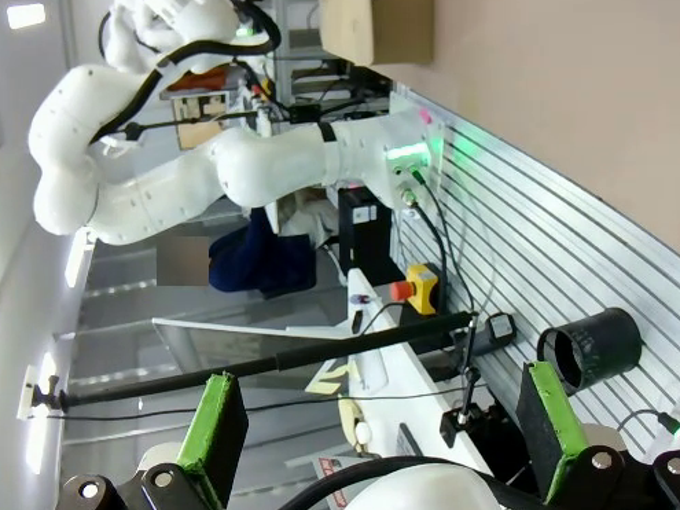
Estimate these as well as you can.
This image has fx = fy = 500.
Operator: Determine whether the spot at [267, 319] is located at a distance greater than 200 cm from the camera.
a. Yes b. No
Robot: a
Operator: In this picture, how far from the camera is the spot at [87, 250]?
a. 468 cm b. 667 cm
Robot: a
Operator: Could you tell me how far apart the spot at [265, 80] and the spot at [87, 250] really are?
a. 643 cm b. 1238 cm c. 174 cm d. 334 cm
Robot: d
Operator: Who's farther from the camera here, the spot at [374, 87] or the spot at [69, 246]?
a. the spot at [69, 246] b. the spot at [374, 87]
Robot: a
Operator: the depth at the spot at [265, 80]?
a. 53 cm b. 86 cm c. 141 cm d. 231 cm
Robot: d
